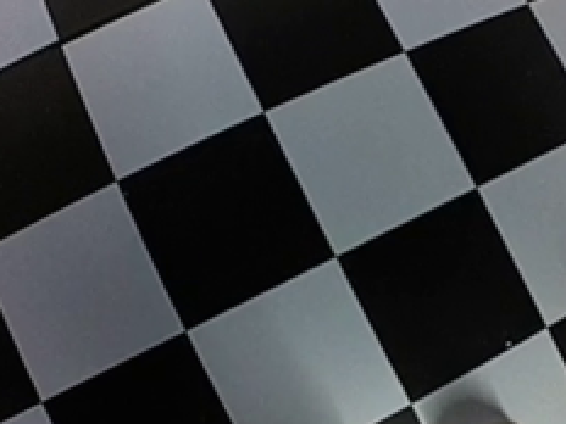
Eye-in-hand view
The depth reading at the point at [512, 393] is 13.1 cm.
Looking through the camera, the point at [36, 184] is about 13.5 cm away.
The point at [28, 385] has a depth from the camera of 12.9 cm.
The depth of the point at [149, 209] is 13.5 cm.
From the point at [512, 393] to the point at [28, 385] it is 9.4 cm.
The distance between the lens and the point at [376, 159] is 13.8 cm.
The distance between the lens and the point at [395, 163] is 13.8 cm.
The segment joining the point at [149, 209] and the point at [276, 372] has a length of 3.9 cm.
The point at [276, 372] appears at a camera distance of 13.1 cm.
